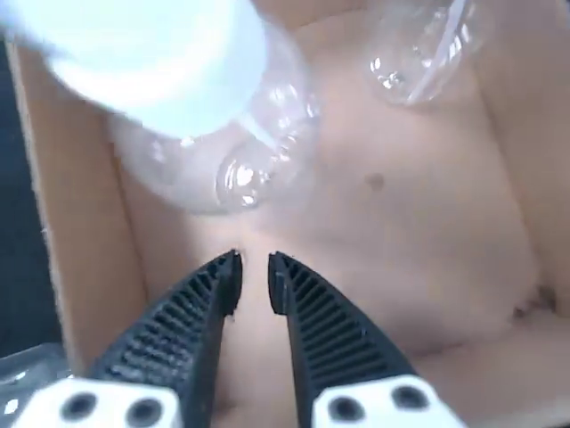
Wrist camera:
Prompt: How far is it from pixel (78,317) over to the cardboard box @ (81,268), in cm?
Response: Roughly 1.7 centimeters

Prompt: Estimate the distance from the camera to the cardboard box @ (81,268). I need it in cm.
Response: Roughly 13.2 centimeters

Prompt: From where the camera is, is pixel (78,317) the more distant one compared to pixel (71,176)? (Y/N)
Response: N

